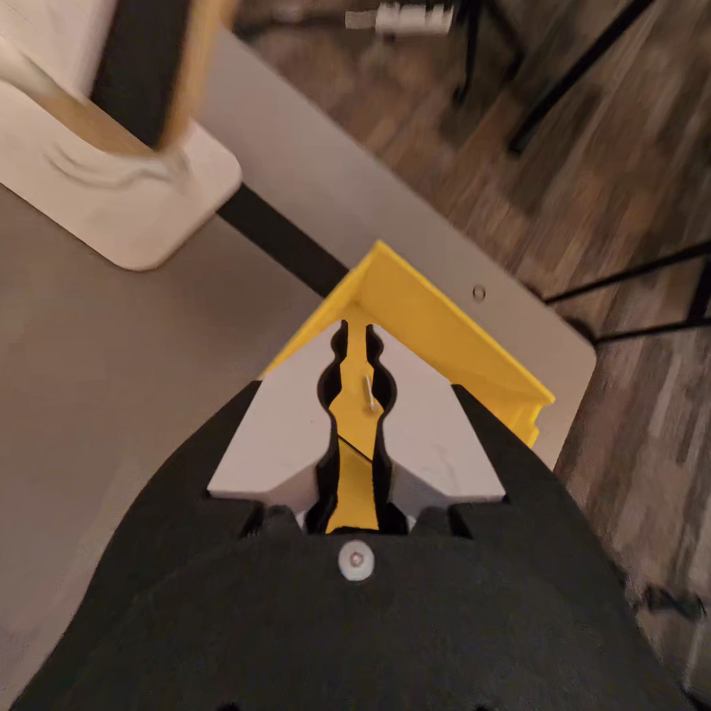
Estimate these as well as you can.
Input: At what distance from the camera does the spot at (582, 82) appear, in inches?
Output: About 62.1 in.
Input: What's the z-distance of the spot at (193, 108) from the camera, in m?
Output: Approximately 0.140 m.
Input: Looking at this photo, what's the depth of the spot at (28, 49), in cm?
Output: The depth is 13.1 cm.
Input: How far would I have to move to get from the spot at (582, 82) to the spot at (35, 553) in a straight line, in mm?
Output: Roughly 2546 mm in a straight line.
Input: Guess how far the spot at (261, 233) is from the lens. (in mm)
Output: Roughly 328 mm.
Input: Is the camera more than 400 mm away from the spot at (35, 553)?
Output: No.
